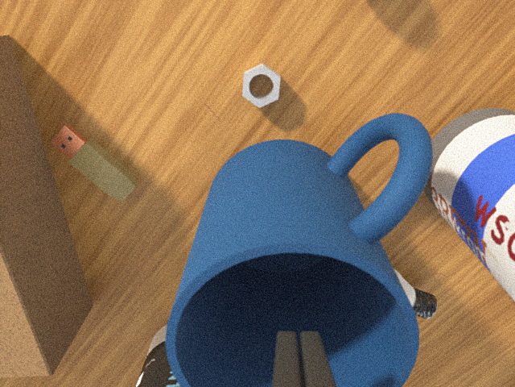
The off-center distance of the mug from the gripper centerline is 1 cm right.
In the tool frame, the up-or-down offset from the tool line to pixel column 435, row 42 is 7 cm up.
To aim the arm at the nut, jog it 1 cm left and 4 cm up.
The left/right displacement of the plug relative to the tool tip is 9 cm left.
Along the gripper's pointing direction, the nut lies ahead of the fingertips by 10 cm.
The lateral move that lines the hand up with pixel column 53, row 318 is 11 cm left.
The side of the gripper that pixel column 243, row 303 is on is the left.
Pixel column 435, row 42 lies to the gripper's right.
